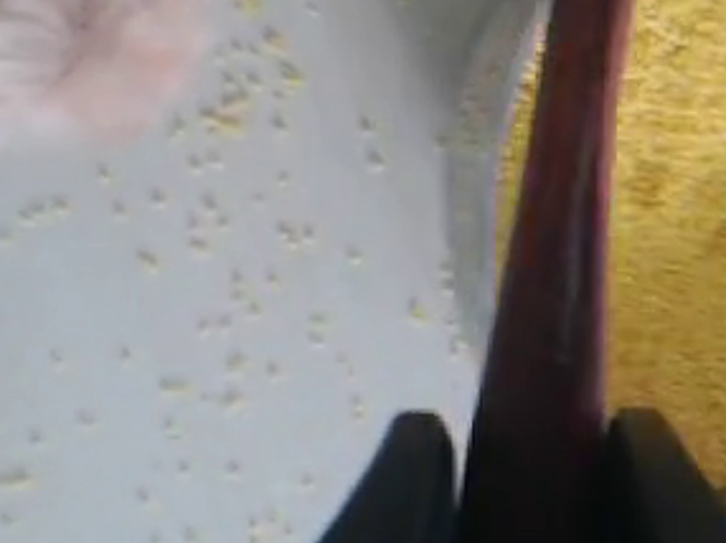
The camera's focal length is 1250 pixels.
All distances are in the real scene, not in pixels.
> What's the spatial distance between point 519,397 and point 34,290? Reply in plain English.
Somewhere around 5.9 in.
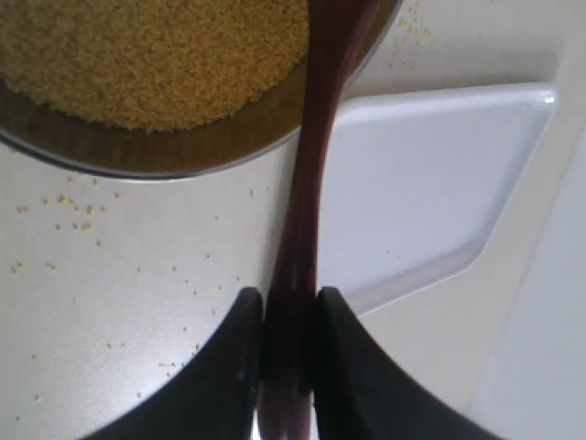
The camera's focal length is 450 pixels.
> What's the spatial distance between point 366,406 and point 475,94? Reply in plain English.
Somewhere around 11.0 in.
